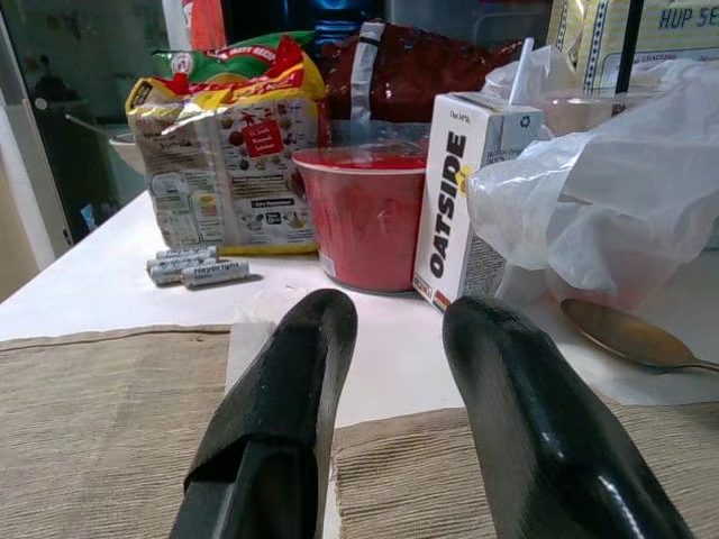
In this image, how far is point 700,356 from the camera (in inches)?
8.94

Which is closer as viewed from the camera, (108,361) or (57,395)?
(57,395)

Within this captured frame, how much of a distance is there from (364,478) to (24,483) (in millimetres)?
127

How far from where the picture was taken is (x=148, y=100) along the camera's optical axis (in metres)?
0.365

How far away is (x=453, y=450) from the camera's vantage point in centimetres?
17.8

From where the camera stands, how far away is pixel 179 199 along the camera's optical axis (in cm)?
36.9

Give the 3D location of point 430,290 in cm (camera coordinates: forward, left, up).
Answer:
(28.4, -4.3, -1.5)

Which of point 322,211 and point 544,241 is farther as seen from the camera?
point 322,211

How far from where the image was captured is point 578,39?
289 millimetres

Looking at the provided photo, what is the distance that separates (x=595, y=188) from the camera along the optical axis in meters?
0.190

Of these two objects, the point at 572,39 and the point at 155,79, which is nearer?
the point at 572,39

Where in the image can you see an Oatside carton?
[461,202]

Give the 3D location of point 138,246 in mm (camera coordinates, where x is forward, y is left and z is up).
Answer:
(416, 207, 19)

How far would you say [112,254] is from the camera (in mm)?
400

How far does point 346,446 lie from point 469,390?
4.17 inches

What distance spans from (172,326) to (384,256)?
139mm

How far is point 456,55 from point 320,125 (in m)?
0.127

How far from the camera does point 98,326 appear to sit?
0.281m
